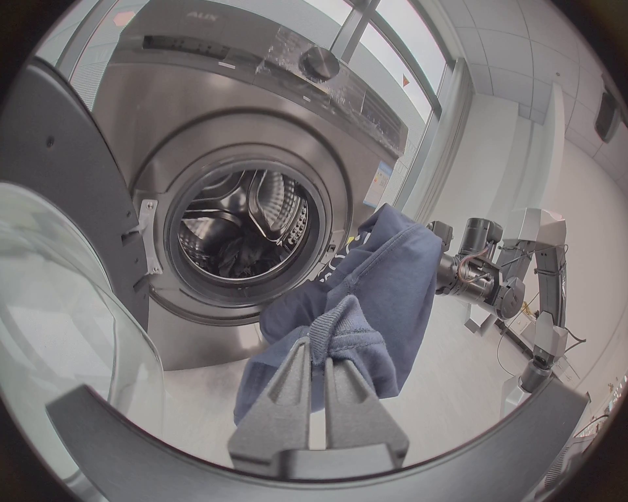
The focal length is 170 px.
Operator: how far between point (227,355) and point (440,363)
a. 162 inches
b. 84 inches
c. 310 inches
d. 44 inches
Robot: d
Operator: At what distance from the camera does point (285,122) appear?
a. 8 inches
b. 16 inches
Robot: a
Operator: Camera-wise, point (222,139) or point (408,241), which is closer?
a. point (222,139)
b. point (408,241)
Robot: b
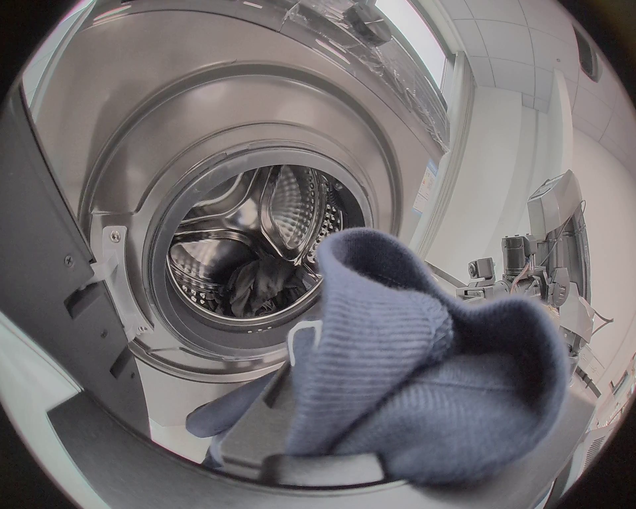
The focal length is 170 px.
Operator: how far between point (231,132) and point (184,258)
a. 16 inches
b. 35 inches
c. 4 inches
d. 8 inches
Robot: a
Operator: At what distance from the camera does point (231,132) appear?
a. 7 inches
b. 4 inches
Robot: b
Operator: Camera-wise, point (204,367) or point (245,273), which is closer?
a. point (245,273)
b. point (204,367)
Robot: b
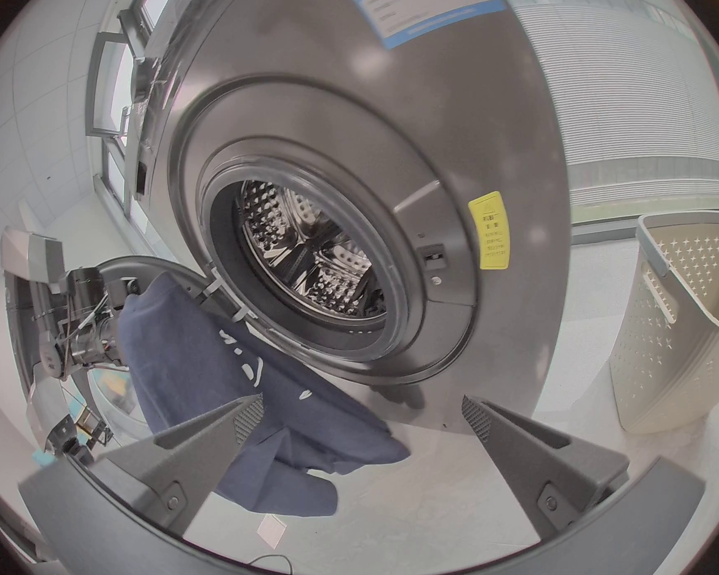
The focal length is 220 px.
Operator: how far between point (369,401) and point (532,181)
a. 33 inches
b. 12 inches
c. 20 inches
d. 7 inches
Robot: c
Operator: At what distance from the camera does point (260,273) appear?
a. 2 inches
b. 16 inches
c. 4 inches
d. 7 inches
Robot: b
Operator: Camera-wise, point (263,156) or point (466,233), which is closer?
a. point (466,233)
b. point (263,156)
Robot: a
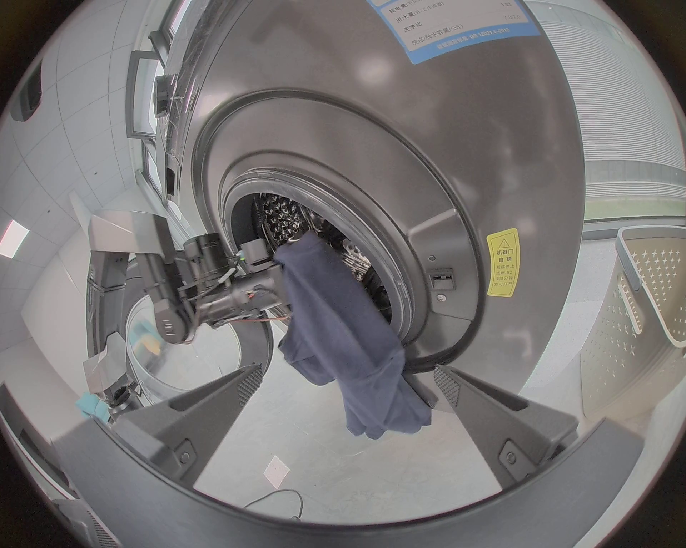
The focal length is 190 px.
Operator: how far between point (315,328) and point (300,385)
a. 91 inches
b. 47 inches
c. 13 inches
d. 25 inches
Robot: d
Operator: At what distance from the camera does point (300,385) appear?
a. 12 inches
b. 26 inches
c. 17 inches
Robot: b
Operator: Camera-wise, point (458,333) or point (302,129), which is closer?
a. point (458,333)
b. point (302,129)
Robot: b
